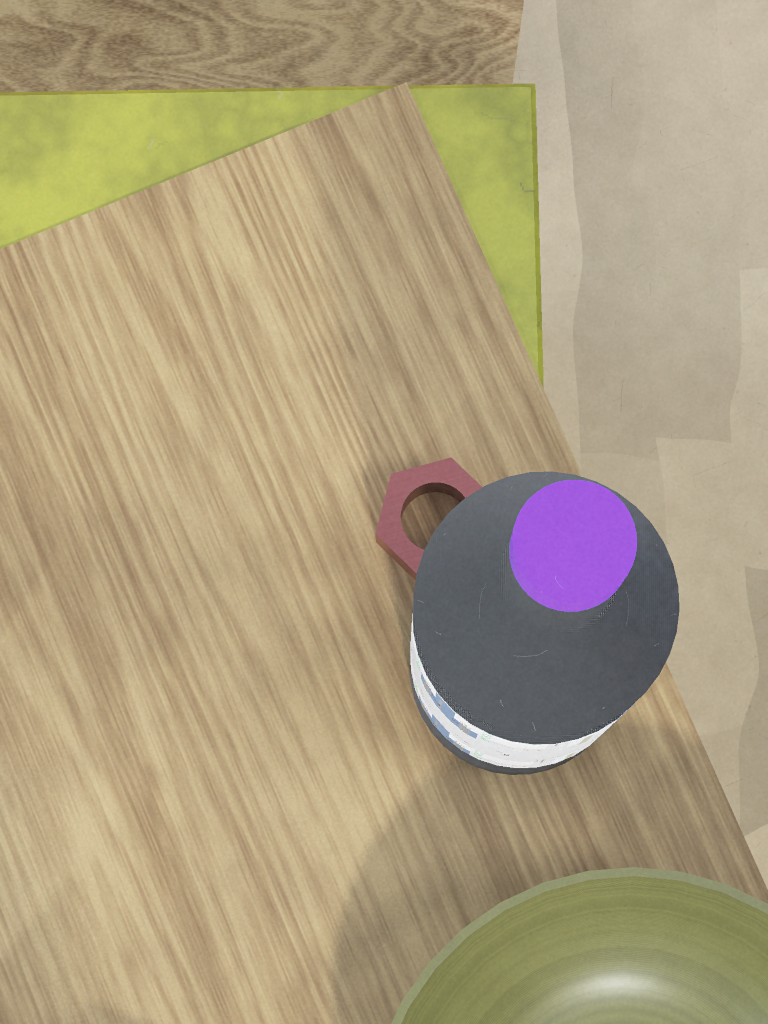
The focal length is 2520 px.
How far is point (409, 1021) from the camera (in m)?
0.841
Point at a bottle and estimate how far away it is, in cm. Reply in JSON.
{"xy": [538, 620], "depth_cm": 64.8}
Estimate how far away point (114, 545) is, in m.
0.911
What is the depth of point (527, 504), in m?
0.608
